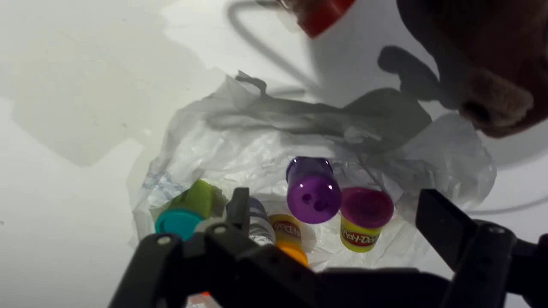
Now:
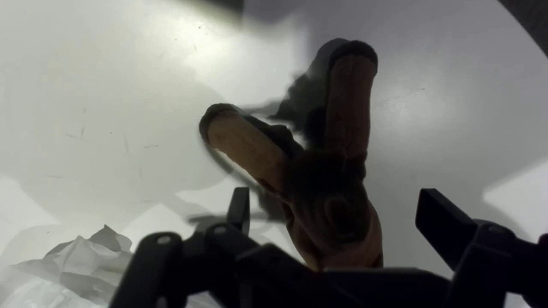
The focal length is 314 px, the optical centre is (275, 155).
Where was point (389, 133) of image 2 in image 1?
out of view
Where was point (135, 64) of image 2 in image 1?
out of view
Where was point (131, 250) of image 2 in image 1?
[265, 93]
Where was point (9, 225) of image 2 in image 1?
[153, 90]
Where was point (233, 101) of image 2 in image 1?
out of view
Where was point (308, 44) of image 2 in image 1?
out of view
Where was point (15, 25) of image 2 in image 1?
out of view
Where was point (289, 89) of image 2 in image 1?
out of view
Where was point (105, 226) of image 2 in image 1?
[237, 72]
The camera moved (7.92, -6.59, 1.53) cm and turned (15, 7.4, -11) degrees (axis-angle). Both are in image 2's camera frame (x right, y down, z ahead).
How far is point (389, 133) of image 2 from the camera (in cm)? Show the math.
Match in image 1: out of view, so can't triangulate
Depth ≈ 23.2 cm
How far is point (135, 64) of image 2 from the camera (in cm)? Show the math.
Match in image 1: out of view, so can't triangulate
Depth ≈ 22.0 cm
